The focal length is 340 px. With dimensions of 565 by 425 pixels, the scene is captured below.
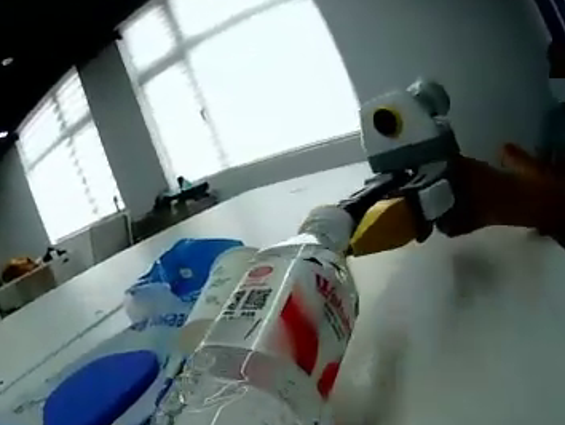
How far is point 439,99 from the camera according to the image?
268mm

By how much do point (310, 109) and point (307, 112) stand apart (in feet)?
0.114

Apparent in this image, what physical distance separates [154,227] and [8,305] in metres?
1.577

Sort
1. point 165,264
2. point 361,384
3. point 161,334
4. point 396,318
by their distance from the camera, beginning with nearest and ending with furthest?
1. point 361,384
2. point 396,318
3. point 161,334
4. point 165,264

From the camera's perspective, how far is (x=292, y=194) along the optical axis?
3.699 feet

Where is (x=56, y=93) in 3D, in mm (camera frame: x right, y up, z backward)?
(-2555, 1583, -3219)

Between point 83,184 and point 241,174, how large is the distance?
6.622 ft

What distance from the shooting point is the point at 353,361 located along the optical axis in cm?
19.5

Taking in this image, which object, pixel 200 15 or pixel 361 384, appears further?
pixel 200 15

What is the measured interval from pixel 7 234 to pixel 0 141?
4.996 ft

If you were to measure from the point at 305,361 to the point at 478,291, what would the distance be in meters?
0.181

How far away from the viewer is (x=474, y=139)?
6.466 feet

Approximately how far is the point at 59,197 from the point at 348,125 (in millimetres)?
3482

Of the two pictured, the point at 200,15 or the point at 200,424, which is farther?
the point at 200,15

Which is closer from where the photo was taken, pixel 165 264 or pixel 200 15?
pixel 165 264

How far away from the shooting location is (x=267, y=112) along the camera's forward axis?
8.342ft

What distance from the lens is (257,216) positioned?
0.886 m

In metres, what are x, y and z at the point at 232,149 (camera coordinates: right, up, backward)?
(-0.396, 0.523, -2.729)

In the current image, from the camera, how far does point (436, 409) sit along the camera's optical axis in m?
0.133

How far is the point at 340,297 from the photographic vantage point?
150mm

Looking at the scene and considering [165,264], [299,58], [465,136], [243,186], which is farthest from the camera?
[243,186]

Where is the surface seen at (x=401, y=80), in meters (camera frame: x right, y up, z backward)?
(0.815, 0.911, -2.072)

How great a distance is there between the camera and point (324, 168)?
8.028 feet
